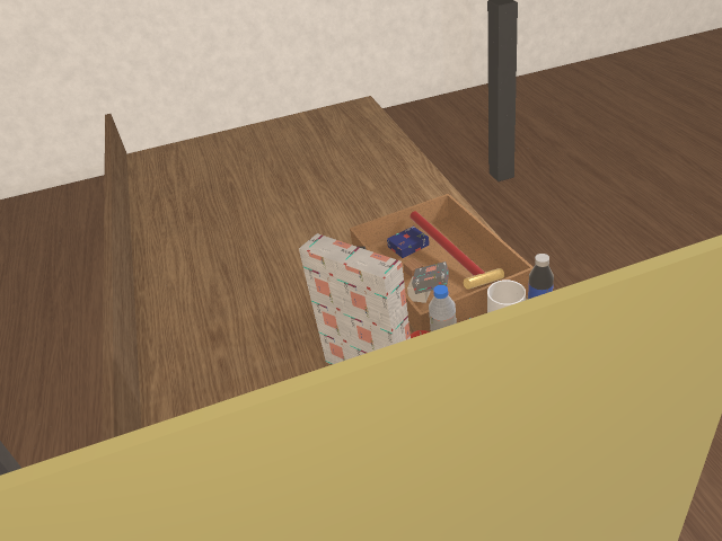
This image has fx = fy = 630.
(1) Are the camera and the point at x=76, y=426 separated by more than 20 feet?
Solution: No.
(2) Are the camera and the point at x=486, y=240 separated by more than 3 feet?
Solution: Yes.
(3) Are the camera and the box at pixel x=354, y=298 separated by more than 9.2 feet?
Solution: No.
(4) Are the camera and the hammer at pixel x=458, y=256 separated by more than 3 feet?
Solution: Yes.
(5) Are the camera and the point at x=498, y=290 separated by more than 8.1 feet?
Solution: No.
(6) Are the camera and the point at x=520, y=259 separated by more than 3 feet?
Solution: Yes.
